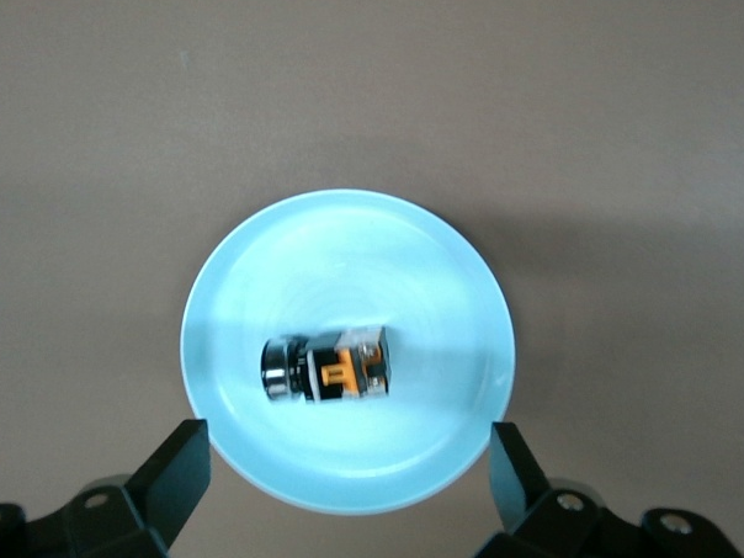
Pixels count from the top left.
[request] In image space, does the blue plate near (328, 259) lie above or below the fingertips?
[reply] Above.
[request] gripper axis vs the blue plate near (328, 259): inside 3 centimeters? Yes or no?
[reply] No
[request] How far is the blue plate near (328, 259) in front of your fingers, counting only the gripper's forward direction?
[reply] 11.2 centimeters.
